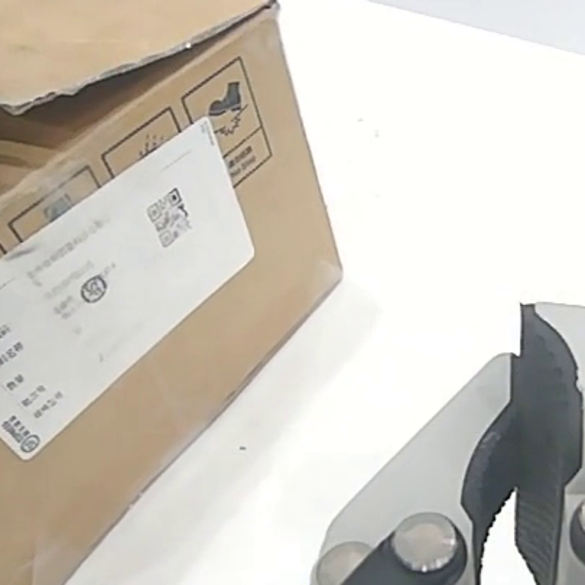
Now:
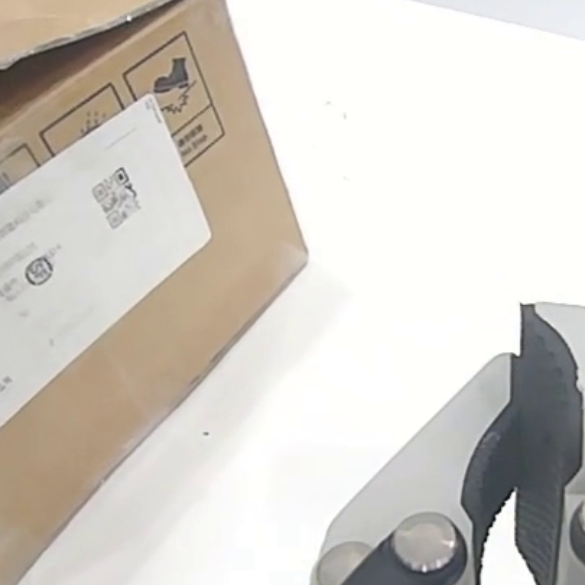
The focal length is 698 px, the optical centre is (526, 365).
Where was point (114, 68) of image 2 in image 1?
[174, 92]
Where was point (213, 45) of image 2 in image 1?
[265, 69]
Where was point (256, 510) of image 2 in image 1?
[292, 526]
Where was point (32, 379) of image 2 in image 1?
[81, 394]
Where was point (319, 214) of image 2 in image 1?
[353, 231]
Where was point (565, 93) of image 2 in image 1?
out of view
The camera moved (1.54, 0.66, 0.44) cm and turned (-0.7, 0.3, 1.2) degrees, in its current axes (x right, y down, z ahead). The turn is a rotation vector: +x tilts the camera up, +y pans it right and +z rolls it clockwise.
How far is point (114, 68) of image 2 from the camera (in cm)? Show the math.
Same point in image 1: (174, 92)
Lens distortion: too large to triangulate
Depth ≈ 25.1 cm
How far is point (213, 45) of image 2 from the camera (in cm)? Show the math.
Same point in image 1: (265, 69)
Lens distortion: too large to triangulate
Depth ≈ 28.8 cm
